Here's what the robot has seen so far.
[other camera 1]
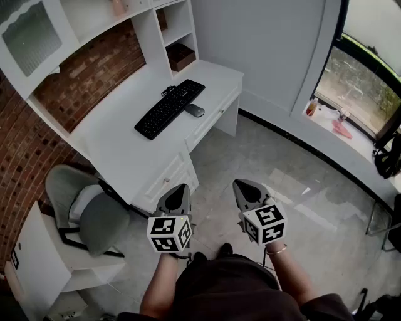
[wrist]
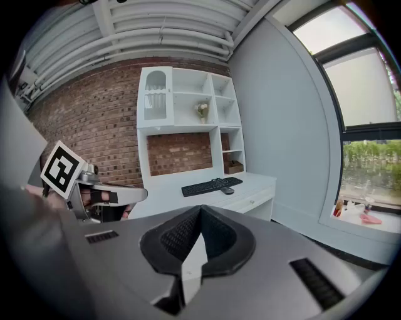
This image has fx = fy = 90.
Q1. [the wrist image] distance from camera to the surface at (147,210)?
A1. 40.6cm

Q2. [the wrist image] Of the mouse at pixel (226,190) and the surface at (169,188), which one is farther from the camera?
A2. the surface at (169,188)

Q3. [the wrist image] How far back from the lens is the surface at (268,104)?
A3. 82.5cm

